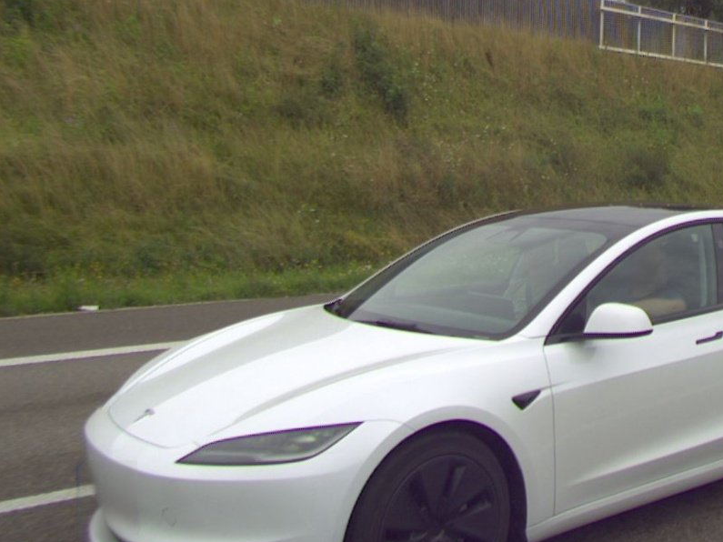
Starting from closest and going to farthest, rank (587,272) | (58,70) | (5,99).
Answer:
(587,272), (5,99), (58,70)

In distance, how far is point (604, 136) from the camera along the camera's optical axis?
2573 cm

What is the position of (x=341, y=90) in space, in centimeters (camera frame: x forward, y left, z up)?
(2264, 45, 432)

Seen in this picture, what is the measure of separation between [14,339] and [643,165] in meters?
19.0

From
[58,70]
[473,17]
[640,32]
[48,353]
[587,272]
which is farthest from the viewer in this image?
[640,32]

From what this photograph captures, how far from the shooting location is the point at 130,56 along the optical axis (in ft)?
67.4

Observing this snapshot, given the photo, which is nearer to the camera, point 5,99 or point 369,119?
point 5,99

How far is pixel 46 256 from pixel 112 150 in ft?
8.96

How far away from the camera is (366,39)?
24.0 m

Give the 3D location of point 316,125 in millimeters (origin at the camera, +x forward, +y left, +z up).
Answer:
(21286, 973, 3237)

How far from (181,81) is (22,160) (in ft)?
16.1

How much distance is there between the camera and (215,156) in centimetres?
1828

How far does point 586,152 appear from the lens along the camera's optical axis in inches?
925

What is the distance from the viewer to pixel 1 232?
15.3 meters

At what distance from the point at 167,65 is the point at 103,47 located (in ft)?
4.32

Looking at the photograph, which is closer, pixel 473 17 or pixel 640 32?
pixel 473 17

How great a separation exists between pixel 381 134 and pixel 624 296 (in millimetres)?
17254

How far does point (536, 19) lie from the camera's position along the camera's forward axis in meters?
30.9

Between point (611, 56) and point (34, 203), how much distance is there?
2072 centimetres

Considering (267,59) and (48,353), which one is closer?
(48,353)

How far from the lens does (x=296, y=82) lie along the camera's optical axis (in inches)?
886

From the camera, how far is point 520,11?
3044 centimetres

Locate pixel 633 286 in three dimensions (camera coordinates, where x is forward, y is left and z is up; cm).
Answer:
(481, -149, -9)
